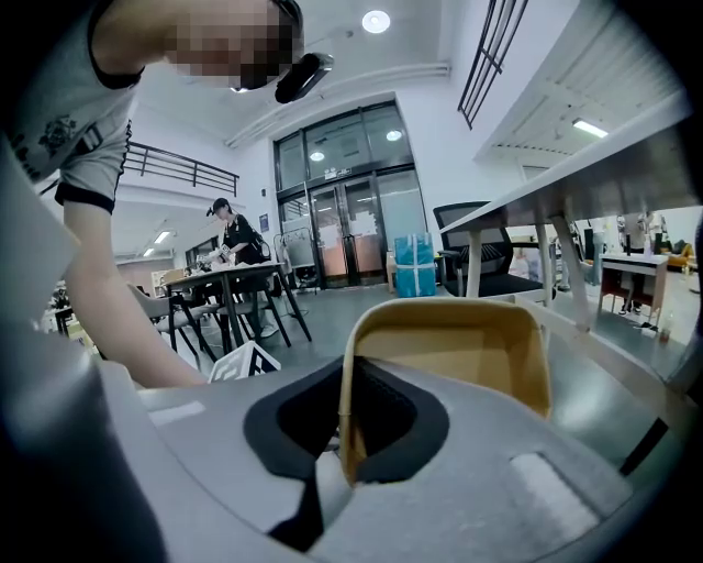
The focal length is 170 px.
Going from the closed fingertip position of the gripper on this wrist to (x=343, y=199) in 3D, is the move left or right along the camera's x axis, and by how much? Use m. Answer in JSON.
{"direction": "left", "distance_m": 0.172}

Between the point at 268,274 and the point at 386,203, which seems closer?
the point at 268,274

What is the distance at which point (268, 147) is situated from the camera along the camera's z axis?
3.470 meters

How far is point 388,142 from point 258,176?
130.68 inches

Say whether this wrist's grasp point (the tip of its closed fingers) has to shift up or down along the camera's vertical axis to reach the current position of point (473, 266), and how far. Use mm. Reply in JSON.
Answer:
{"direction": "up", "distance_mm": 85}

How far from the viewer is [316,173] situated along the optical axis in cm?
359.8

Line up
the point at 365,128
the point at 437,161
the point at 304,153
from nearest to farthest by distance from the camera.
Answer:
the point at 437,161 → the point at 365,128 → the point at 304,153

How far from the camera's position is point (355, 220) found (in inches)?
137.20

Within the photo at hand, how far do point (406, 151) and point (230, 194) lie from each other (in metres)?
4.558

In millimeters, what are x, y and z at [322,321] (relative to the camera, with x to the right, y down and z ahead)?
(-340, 547, 1889)

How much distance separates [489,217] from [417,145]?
3.560 metres

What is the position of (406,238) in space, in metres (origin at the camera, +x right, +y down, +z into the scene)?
(0.749, -0.497, 2.149)

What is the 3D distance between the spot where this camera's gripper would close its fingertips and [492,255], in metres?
1.233

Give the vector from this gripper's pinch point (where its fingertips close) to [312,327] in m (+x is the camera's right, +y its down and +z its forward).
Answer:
(-0.425, 0.527, 1.665)

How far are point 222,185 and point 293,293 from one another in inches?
136.43

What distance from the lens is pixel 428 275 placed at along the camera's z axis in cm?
215.6

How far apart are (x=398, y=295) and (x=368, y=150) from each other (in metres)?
3.199

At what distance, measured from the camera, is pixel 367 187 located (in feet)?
10.810

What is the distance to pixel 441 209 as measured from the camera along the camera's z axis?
1055 mm

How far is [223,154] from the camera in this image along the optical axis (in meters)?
3.291

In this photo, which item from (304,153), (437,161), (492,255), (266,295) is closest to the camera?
(492,255)

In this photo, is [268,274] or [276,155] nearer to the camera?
[268,274]

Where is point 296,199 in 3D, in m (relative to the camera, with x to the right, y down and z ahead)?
(-1.380, -1.879, 3.825)

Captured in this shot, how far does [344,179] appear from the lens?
3.398 meters

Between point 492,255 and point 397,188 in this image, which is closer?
point 492,255

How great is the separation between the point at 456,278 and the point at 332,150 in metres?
4.026

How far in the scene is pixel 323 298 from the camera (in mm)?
3068
